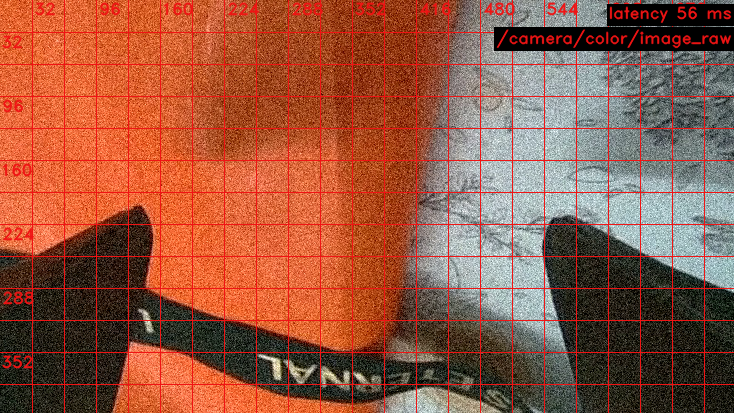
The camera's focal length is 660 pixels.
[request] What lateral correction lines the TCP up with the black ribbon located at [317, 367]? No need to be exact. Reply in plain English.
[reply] Best guess: 1 centimetre left.
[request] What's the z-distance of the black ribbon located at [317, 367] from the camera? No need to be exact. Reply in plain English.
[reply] Maybe 19 centimetres.
